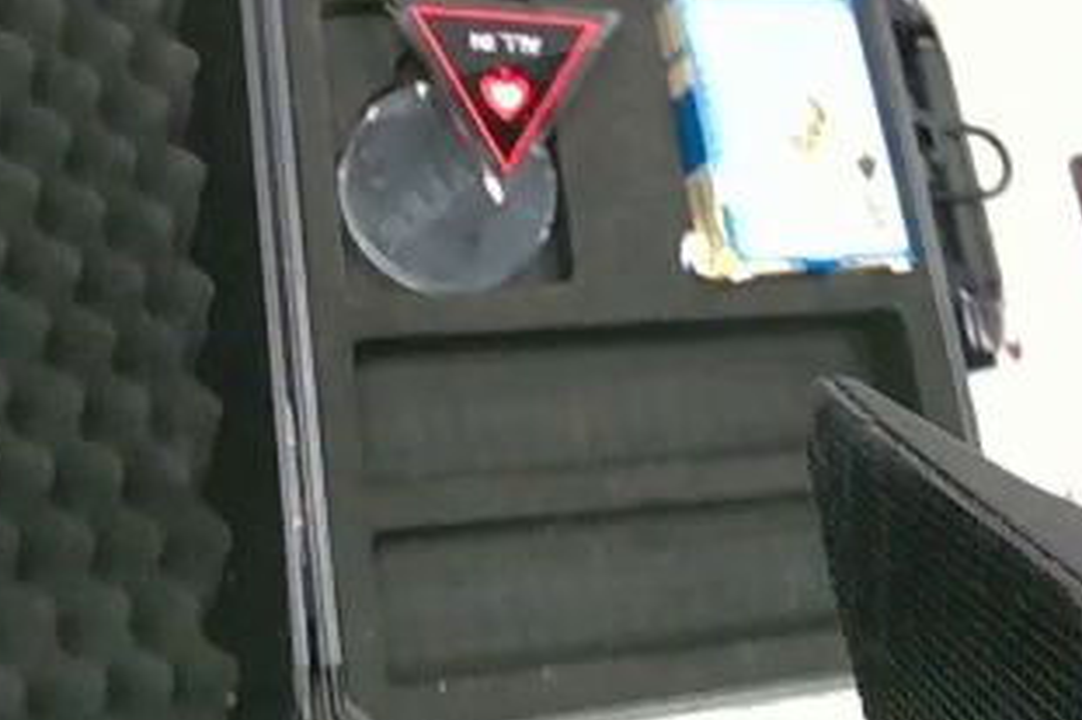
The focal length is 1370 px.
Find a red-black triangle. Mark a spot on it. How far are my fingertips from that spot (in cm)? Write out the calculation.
Where the fingertips would meet: pixel (395, 409), depth: about 14.9 cm
Red-black triangle: pixel (509, 64), depth: about 40.2 cm
Ahead = object depth - fingertip depth = 40.2 - 14.9 = 25.3 cm
Right of the fingertips: about 2.2 cm
Down from the fingertips: about -6.9 cm
Distance = sqrt(ahead^2 + right^2 + down^2) = sqrt(25.3^2 + 2.2^2 + (-6.9)^2) = 26.3 cm
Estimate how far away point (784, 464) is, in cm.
39.6
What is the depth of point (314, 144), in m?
0.386
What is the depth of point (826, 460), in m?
0.147
